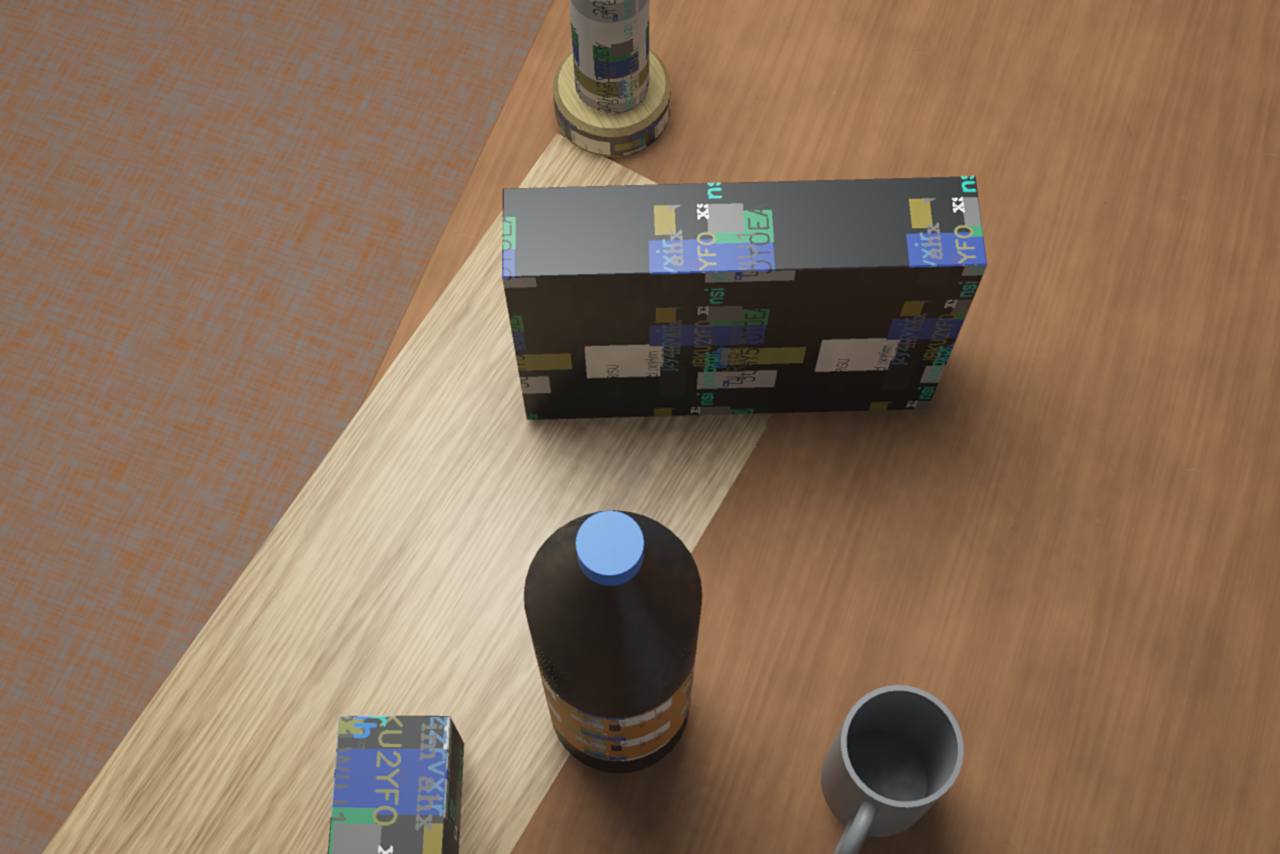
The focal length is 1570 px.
Prompt: Is the mug located at (891, 762) further away from the camera than the bottle located at (615, 637)? Write 1 for yes and 0 for no.
Response: 1

Prompt: Looking at this photo, is the spot at (275, 484) farther from the camera than the spot at (966, 295)? Write 1 for yes and 0 for no.
Response: 1

Prompt: Tell me the distance from the viewpoint to the box located at (738, 294). Answer in millimetres.
Response: 903 mm.

Prompt: Quick one: depth of the spot at (532, 302) (millimetres)?
Response: 904 mm.

Prompt: What's the depth to the spot at (921, 338) (millimetres)?
Response: 963 mm.

Prompt: For the log: distance between the box located at (738, 294) and the mug located at (891, 762) (millimetres)?
Response: 306 mm.

